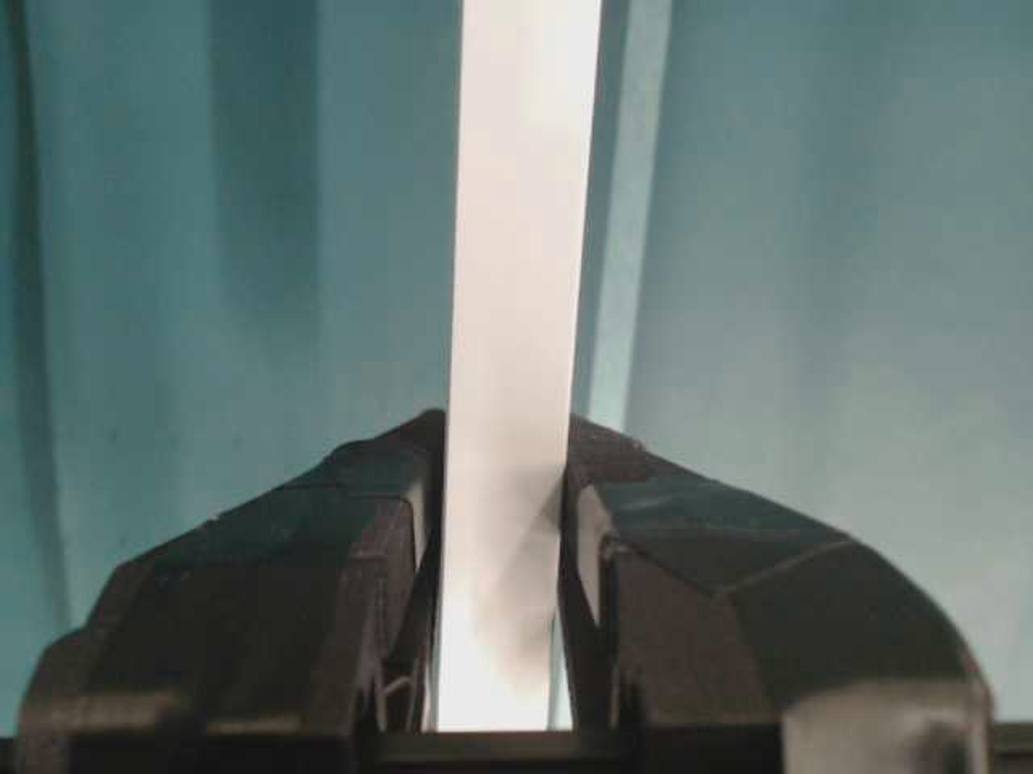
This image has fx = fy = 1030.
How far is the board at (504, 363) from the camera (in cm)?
12.7
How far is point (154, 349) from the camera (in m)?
0.336
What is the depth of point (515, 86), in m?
0.113
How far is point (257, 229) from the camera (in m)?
0.330
